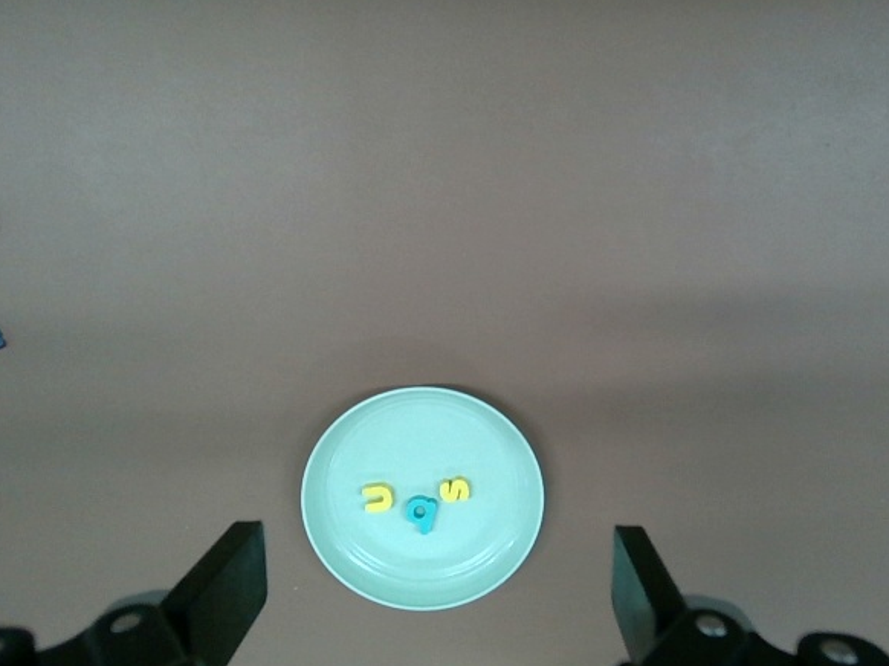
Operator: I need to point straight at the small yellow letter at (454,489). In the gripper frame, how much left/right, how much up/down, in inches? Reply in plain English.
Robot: Go 0.4 inches to the left and 4.6 inches down.
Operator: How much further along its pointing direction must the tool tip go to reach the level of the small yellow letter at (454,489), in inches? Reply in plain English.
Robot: Close to 12.6 inches.
